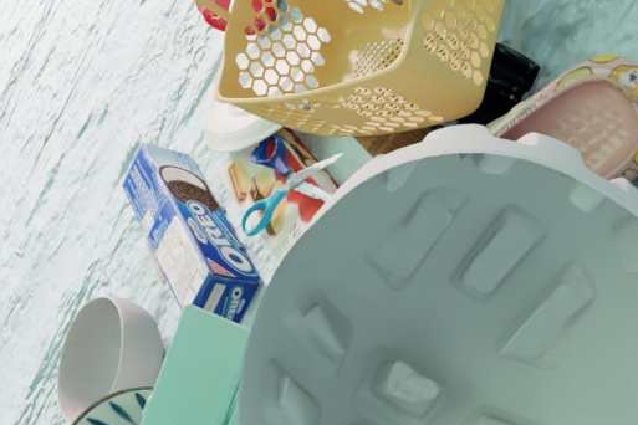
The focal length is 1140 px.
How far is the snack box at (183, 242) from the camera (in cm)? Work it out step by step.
Edges: (141, 144), (239, 321)
Actual size parallel to the image plane: about 19.1 cm
Size in the image = sqrt((239 - 141)^2 + (321 - 144)^2) = 202 px
Distance from the camera = focal length * actual size / size in the image = 1140 * 19.1 / 202 = 107.8 cm
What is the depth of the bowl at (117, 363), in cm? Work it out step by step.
Edges: (143, 308), (65, 419)
Actual size parallel to the image plane: about 13.2 cm
Size in the image = sqrt((143 - 65)^2 + (419 - 308)^2) = 136 px
Distance from the camera = focal length * actual size / size in the image = 1140 * 13.2 / 136 = 110.6 cm
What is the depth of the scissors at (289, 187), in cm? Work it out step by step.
Edges: (251, 236), (334, 154)
Actual size parallel to the image plane: about 9.4 cm
Size in the image = sqrt((334 - 251)^2 + (236 - 154)^2) = 117 px
Distance from the camera = focal length * actual size / size in the image = 1140 * 9.4 / 117 = 91.6 cm
